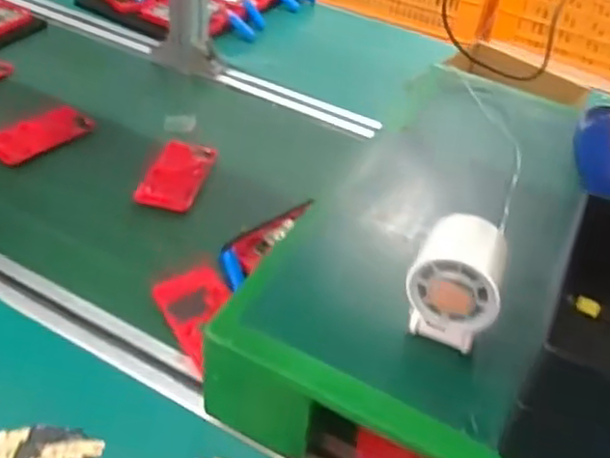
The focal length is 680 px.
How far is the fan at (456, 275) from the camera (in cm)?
48.8
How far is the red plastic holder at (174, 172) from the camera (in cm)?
80.0
